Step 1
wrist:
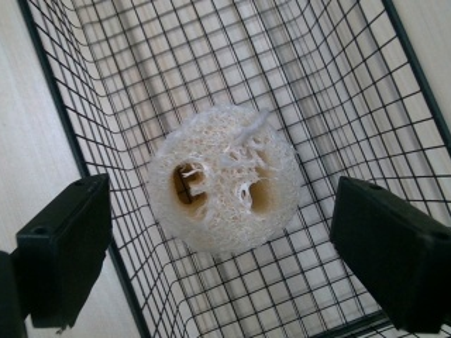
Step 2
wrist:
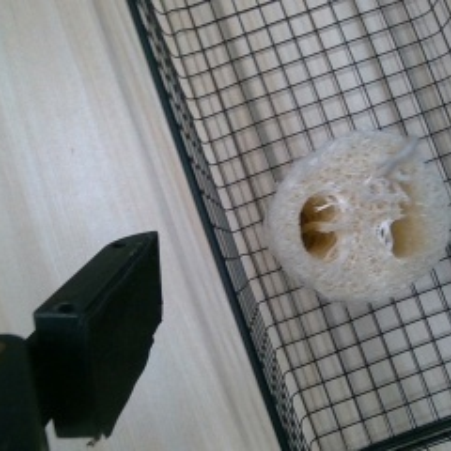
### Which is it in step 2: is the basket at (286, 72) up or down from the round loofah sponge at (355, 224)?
up

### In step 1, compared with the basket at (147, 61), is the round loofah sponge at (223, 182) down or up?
down

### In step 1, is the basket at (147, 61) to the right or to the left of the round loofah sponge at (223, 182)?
left

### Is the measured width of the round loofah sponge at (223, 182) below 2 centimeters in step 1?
No.

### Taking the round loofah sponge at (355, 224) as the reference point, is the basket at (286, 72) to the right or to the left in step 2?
left

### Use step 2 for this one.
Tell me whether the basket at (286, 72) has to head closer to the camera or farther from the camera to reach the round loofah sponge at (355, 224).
closer

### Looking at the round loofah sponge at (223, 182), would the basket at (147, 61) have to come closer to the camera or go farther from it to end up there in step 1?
closer

